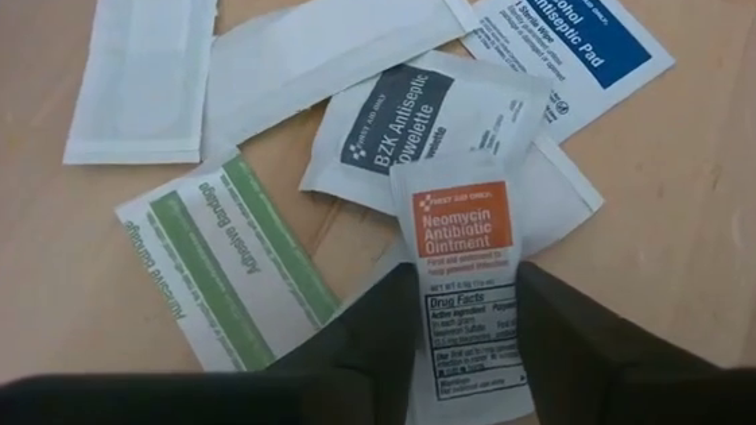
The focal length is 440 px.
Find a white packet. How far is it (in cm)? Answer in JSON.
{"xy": [138, 114], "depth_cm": 11.8}
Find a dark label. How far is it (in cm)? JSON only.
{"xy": [392, 134], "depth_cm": 11.7}
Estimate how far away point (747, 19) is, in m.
0.132
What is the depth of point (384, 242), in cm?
11.2
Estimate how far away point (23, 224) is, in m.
0.112
